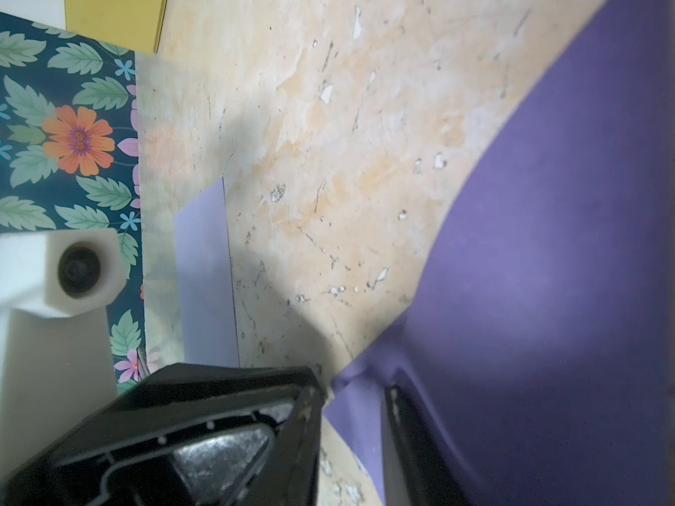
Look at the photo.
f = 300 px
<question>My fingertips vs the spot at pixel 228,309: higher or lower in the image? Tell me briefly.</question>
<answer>The fingertips are lower in the image.</answer>
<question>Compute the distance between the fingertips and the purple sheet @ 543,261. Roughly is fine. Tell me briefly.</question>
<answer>Estimated at 7 cm.</answer>
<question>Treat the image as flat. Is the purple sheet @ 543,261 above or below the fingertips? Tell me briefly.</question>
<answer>The purple sheet @ 543,261 appears above the fingertips in the image.</answer>
